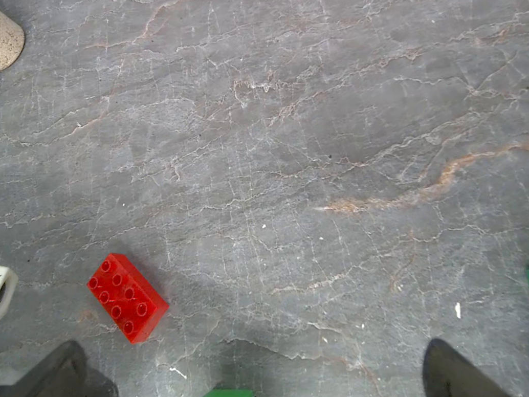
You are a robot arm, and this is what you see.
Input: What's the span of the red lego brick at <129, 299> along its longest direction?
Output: roughly 6.5 cm
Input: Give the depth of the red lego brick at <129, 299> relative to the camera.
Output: roughly 27.0 cm
